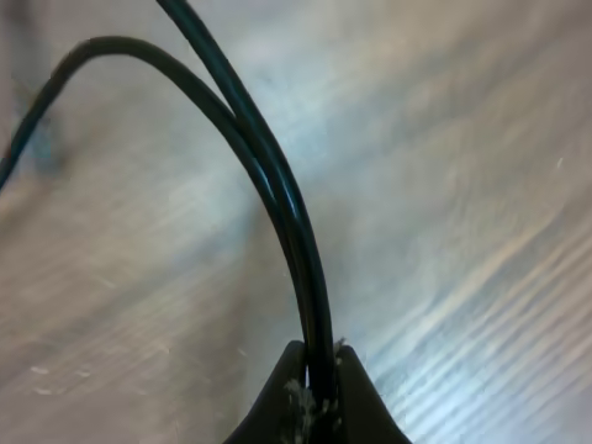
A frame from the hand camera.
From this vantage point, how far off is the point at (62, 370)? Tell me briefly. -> About 20.6 cm from the camera.
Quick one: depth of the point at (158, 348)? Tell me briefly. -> Close to 20.7 cm.
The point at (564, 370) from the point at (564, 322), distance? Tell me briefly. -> Approximately 2.8 cm.
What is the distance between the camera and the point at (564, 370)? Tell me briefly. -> Depth: 21.4 cm.
